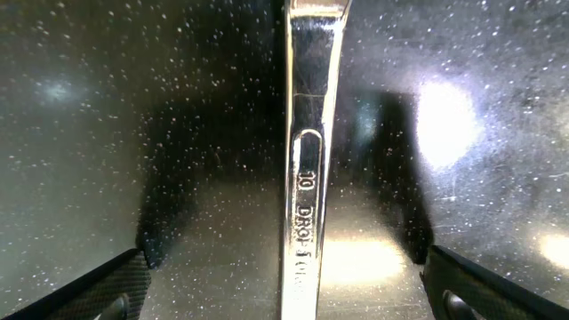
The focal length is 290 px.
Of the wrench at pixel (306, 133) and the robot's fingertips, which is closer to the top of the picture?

The wrench at pixel (306, 133).

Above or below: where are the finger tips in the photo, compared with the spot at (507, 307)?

Above.

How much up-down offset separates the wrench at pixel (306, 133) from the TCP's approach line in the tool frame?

Up: 49 mm.

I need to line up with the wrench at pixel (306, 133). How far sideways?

Right: 7 mm.

